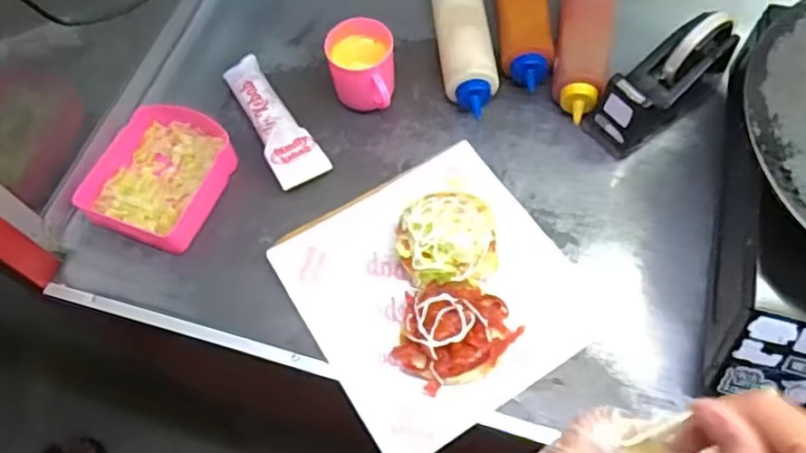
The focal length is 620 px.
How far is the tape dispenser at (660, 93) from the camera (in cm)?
67.3
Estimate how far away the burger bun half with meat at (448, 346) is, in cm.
58.4
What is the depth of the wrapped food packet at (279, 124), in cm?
71.3
